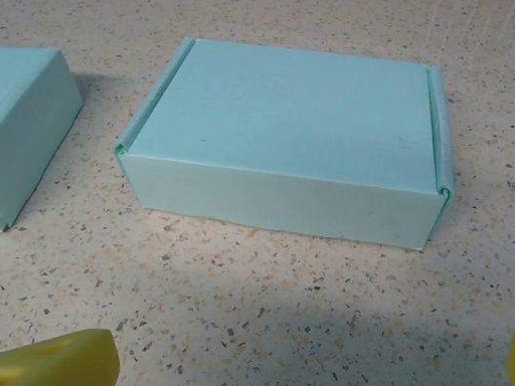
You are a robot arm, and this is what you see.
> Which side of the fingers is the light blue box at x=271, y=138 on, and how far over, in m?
0.018 m left
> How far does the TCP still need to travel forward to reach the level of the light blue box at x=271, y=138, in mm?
111 mm
